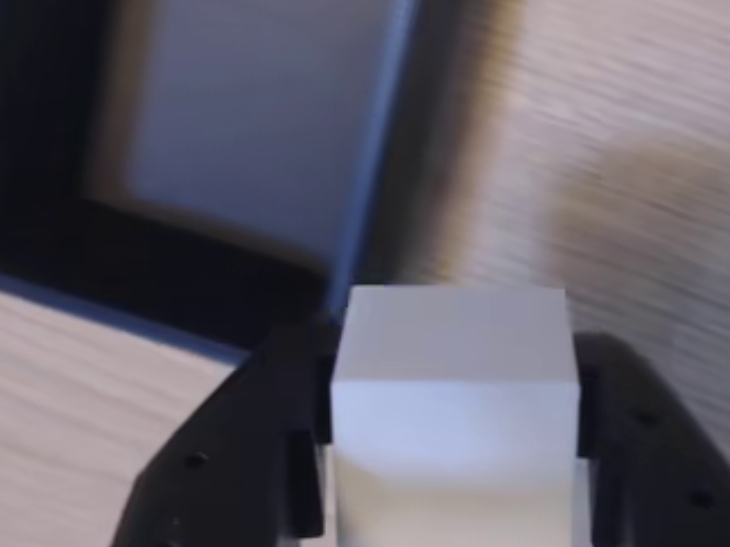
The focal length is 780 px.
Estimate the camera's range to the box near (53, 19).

~6.5 in

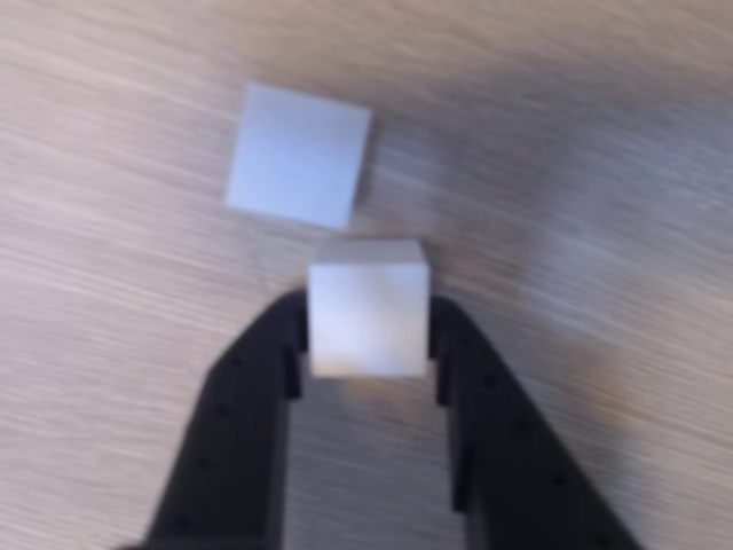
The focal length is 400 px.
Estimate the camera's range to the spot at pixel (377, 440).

~5.4 in

